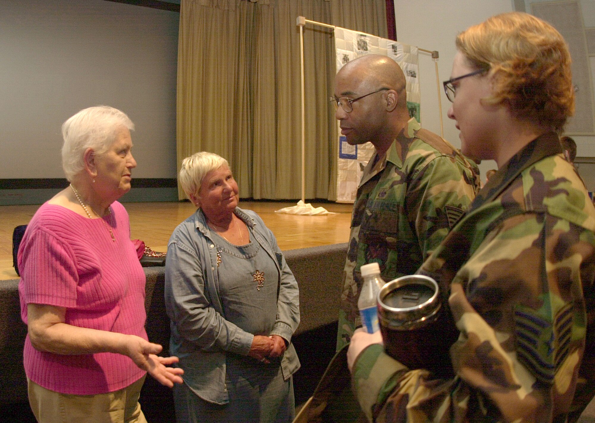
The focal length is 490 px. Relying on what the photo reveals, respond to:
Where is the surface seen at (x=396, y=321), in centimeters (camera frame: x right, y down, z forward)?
(14, 15, 67)

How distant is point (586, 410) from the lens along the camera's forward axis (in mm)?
2750

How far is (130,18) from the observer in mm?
6777

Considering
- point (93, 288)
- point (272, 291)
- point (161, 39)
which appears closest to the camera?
point (93, 288)

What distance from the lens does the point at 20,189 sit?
6246 millimetres

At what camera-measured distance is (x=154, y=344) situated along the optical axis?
1.29 metres

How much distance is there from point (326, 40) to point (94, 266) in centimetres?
681

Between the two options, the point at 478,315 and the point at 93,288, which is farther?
the point at 93,288

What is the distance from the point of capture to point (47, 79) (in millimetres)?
6262

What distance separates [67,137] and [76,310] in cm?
52

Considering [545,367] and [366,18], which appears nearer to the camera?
[545,367]

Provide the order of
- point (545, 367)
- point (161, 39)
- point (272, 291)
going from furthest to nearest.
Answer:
point (161, 39) → point (272, 291) → point (545, 367)

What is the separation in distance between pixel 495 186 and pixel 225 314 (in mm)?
1398

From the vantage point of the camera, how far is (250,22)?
24.0 ft

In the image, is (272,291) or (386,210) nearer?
(386,210)

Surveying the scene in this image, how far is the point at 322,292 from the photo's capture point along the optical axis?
2.73 meters

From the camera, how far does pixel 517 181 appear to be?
673 mm

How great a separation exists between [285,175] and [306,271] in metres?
4.74

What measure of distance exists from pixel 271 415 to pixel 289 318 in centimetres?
39

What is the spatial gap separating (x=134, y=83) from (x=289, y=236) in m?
4.43

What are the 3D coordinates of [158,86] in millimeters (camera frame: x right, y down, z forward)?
(-1989, -1791, 7051)

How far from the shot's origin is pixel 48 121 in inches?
249

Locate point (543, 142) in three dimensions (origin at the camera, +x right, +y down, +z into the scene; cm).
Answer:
(35, -10, 71)
